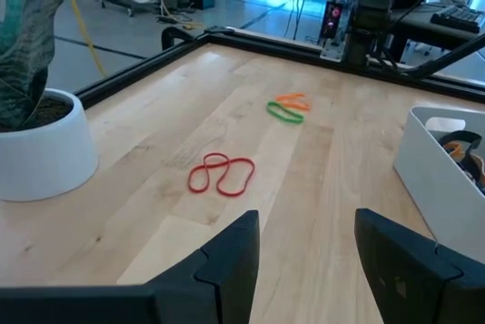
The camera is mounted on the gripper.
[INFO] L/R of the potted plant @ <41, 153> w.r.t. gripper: left
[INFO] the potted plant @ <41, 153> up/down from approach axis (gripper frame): down: 2 centimeters
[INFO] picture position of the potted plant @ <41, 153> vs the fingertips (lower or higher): higher
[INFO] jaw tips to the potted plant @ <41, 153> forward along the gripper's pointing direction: 15 centimeters
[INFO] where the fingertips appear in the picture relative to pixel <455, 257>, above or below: above
